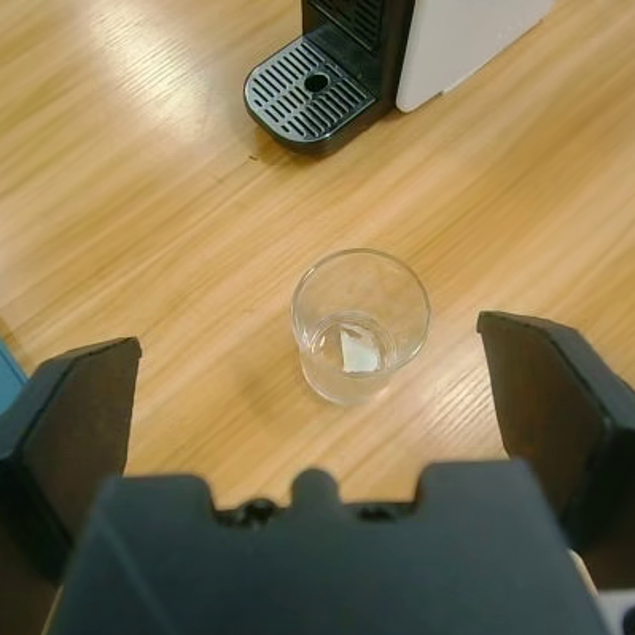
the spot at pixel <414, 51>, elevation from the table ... 62 millimetres.
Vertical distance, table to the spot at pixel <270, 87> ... 26 millimetres.
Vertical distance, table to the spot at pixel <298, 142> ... 25 millimetres.
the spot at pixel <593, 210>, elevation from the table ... 0 millimetres.
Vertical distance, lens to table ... 308 millimetres.
